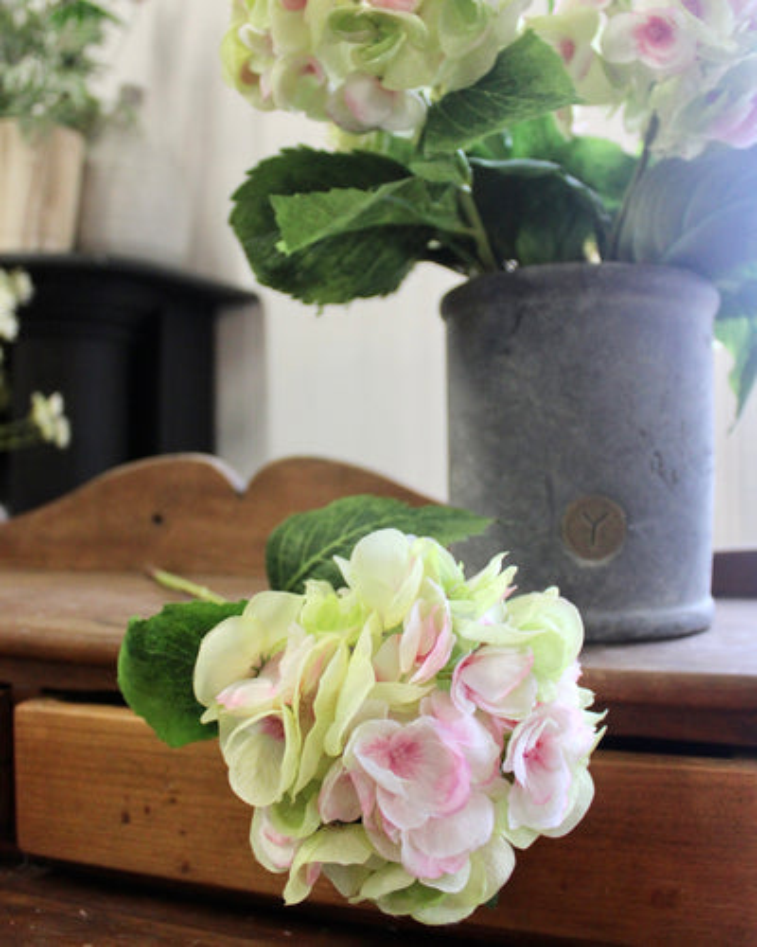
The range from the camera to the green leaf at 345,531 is 65.1cm.
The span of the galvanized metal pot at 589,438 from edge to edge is 13.7cm.
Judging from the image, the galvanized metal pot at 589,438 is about 19.5cm long.
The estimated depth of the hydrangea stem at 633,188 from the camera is 71.3cm.
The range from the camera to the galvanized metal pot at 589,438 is 70.7cm.
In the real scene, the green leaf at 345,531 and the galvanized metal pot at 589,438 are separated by 14.3cm, point to point.
